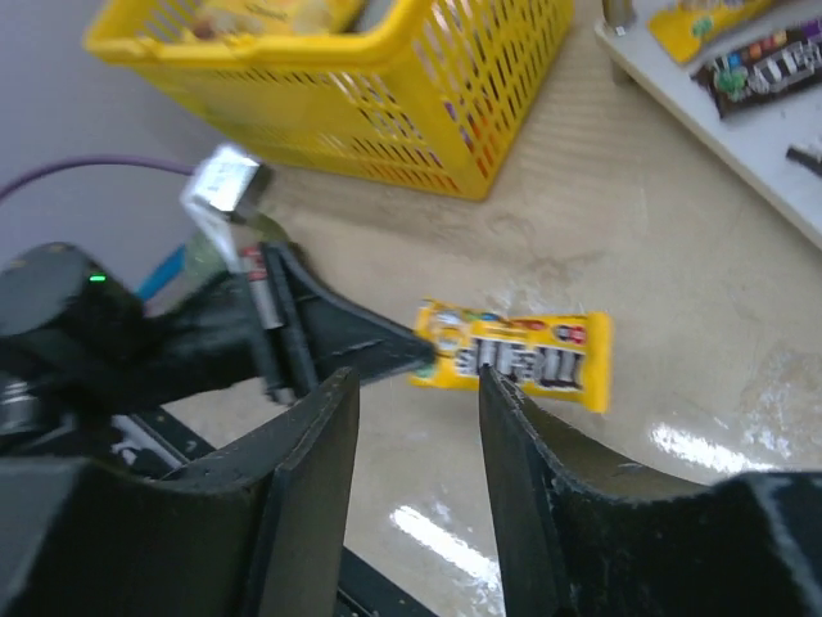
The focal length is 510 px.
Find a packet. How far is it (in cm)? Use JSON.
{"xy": [527, 354], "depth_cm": 30.6}
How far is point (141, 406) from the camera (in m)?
0.31
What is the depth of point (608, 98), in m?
0.51
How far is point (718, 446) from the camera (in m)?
0.36
